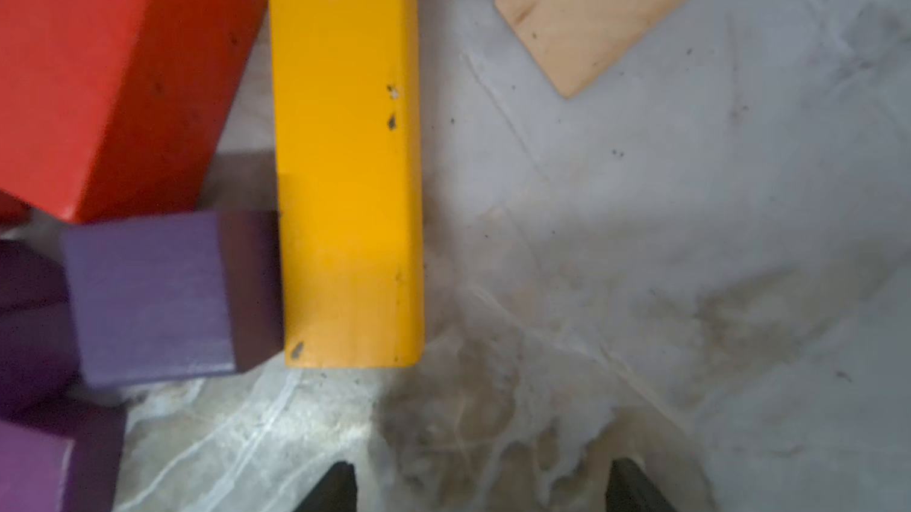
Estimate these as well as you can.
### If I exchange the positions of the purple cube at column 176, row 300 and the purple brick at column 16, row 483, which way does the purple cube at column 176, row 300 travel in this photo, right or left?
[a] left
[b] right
a

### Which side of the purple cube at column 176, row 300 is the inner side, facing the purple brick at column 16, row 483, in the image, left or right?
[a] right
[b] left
b

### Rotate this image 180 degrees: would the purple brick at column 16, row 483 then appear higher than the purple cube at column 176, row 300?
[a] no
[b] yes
b

